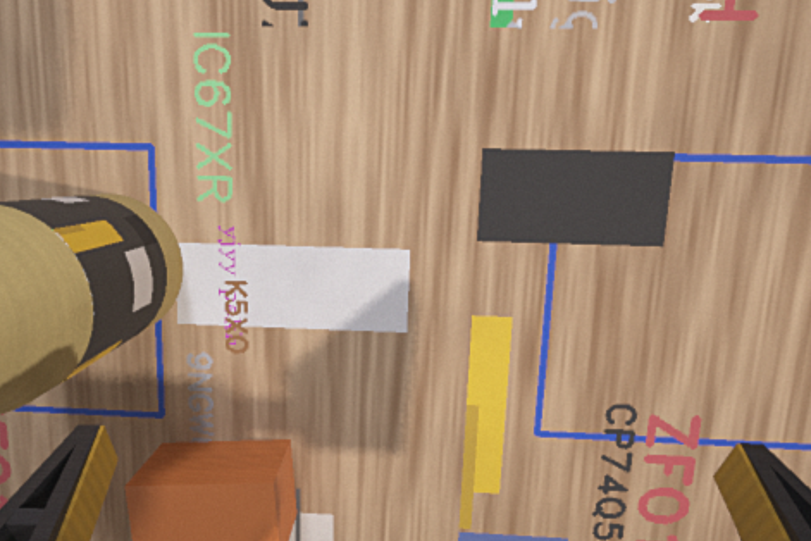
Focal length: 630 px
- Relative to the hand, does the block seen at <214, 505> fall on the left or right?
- Left, I think.
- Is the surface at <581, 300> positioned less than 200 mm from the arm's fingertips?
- Yes
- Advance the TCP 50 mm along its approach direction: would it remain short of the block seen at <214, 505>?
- No
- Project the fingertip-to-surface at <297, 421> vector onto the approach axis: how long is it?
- 69 mm in the pointing direction.
